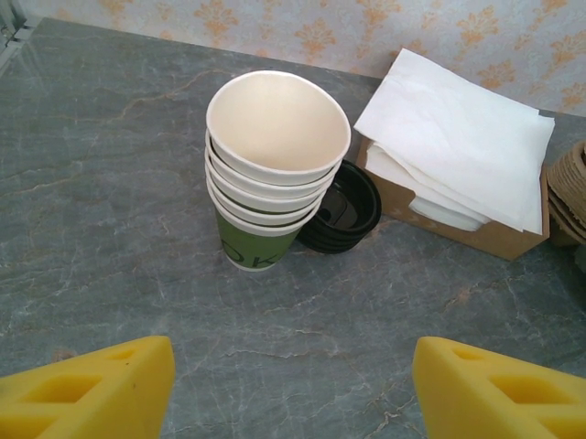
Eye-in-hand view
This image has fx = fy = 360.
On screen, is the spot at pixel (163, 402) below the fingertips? yes
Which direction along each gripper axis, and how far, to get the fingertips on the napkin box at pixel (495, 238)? 21.9cm to the right / 11.4cm down / 27.4cm forward
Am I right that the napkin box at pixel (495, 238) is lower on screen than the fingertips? no
